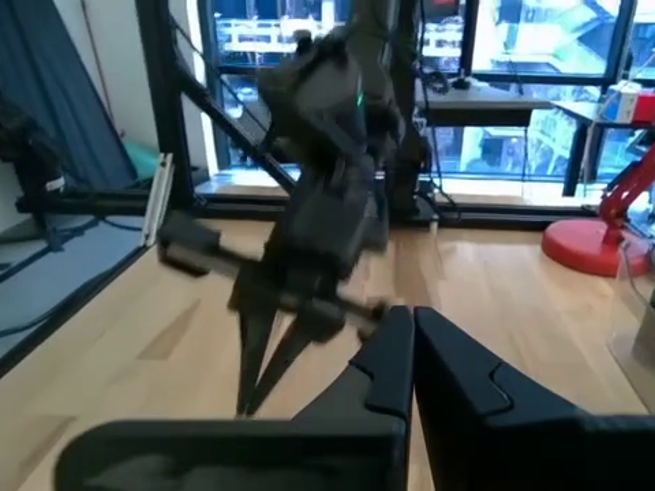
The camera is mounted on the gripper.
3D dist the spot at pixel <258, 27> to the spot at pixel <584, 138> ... 2513 millimetres.
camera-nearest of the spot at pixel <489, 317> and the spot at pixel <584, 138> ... The spot at pixel <489, 317>.
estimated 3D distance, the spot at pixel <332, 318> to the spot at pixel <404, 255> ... 359 millimetres.
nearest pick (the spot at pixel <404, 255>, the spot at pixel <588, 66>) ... The spot at pixel <404, 255>.
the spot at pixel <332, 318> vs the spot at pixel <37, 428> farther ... The spot at pixel <37, 428>.
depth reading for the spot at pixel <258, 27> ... 3458 millimetres.
